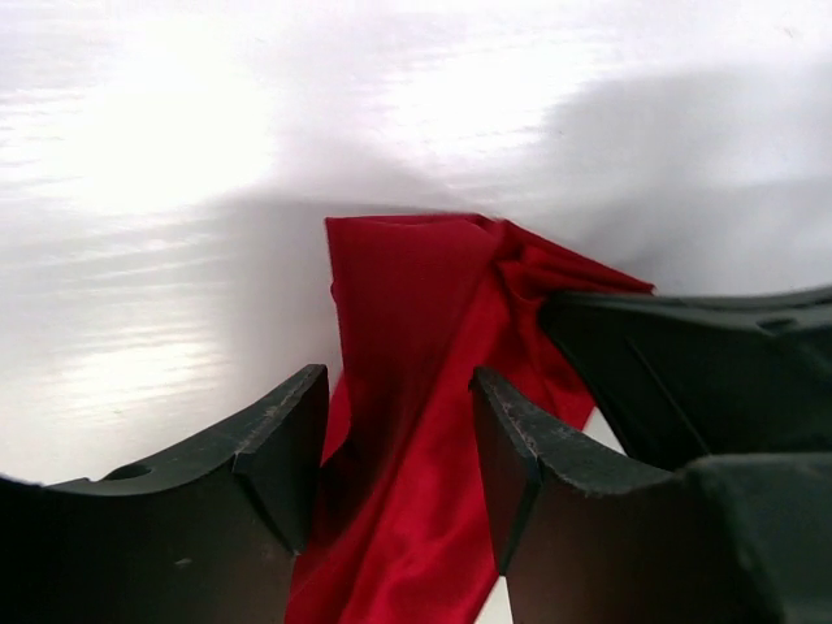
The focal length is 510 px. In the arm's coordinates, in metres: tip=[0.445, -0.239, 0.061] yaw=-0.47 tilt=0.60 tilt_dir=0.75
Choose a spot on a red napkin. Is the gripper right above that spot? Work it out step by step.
Red napkin: at (440, 295)
Going straight down, the gripper lands at: (378, 328)
Gap right in the image ~ 0.023 m
Gap up in the image ~ 0.012 m
Image right, in the arm's axes = (cos(yaw), sin(yaw)) = (cos(-0.47), sin(-0.47)) = (0.892, -0.453)
Image up, in the arm's axes = (-sin(yaw), cos(yaw)) = (0.453, 0.892)
Move = gap right * image right + gap up * image up = 0.023 * (0.892, -0.453) + 0.012 * (0.453, 0.892) = (0.026, 0.000) m
New position = tip + move = (0.445, -0.239) + (0.026, 0.000) = (0.471, -0.239) m
Distance to move = sqrt(0.026**2 + 0.000**2) = 0.026 m
Lined up (within 0.02 m)? 0.026 >= 0.02, so no
